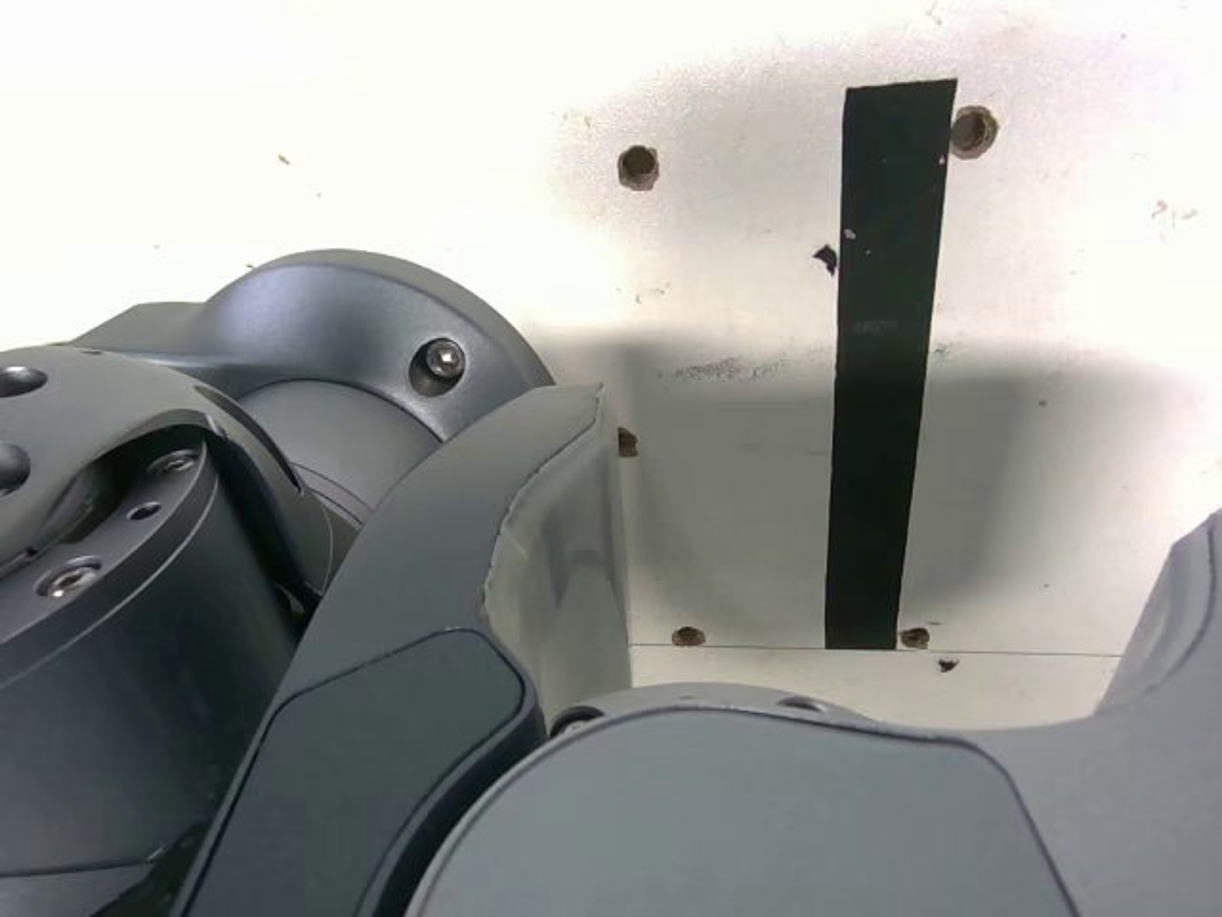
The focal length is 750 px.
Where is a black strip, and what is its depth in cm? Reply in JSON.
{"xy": [898, 125], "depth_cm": 14.1}
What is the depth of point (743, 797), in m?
0.054
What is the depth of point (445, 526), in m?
0.088
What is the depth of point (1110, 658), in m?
0.206
